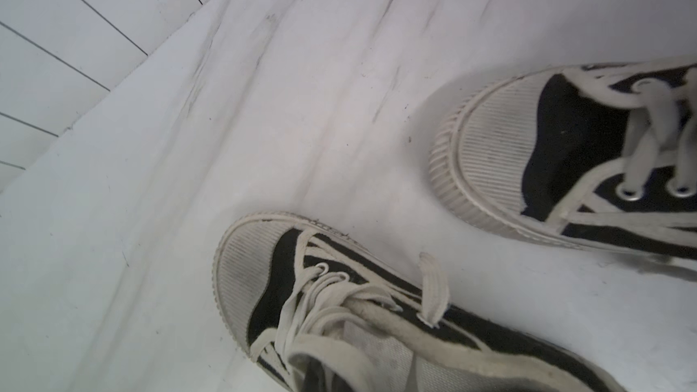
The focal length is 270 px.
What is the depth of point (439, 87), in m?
0.186
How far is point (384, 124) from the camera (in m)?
0.191
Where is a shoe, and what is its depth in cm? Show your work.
Pixel: (567, 155)
Opposite edges: (565, 67), (565, 245)
Span in the image = 245 − 67 = 178 px
Physical span ≈ 8.2 cm
Distance from the camera = focal length × physical span / span in the image = 270 × 8.2 / 178 = 12.4 cm
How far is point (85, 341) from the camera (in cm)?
22.7
